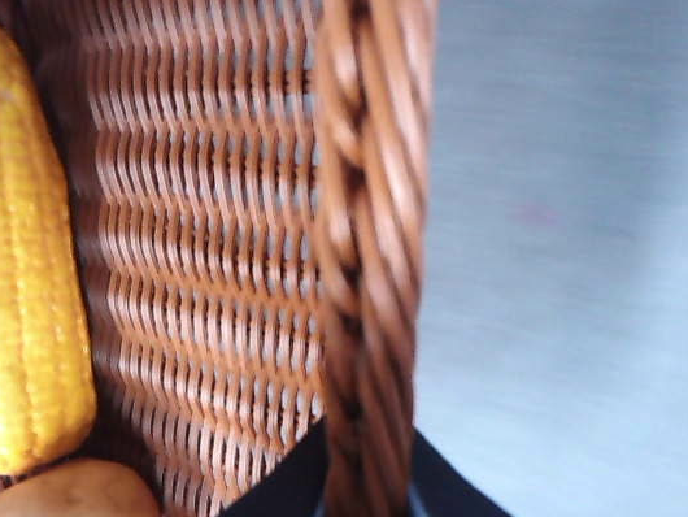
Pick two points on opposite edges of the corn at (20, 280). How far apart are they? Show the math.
Physical size ≈ 13.1 cm
Opposite edges: (20, 53), (20, 474)
Size in the image = 474 − 53 = 421 px
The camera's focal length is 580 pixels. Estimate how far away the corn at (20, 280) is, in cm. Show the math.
Depth = focal length × physical size ÷ size in the image = 580 × 13.1 ÷ 421 = 18.0 cm
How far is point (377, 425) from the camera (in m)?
0.091
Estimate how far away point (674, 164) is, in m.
0.272
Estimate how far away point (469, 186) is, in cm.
29.2
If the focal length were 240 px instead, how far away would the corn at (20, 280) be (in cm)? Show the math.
Depth = focal length × physical size ÷ size in the image = 240 × 13.1 ÷ 421 = 7.5 cm
